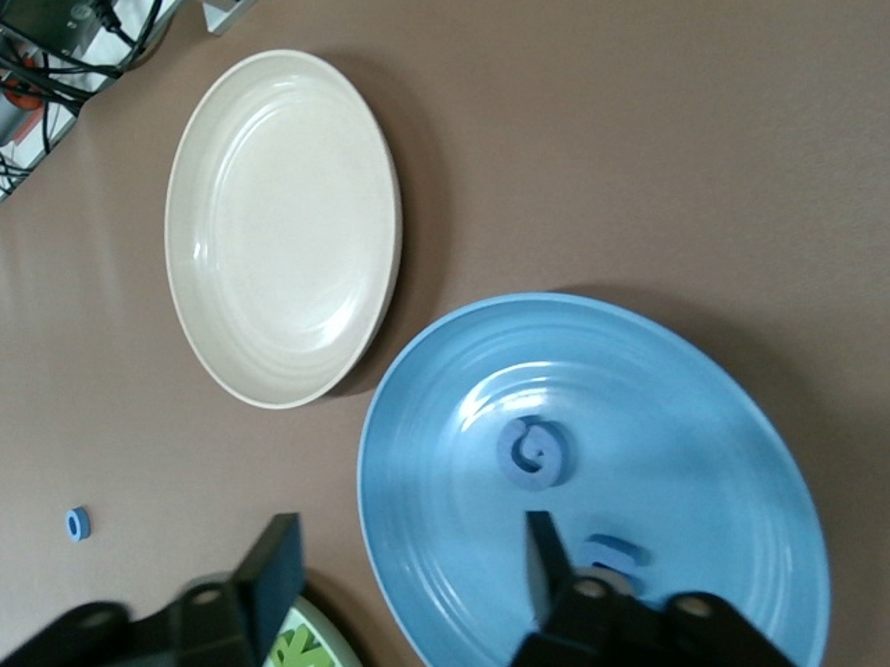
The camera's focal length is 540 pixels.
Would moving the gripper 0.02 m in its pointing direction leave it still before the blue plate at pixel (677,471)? Yes
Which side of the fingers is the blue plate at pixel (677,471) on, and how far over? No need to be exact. 0.10 m to the right
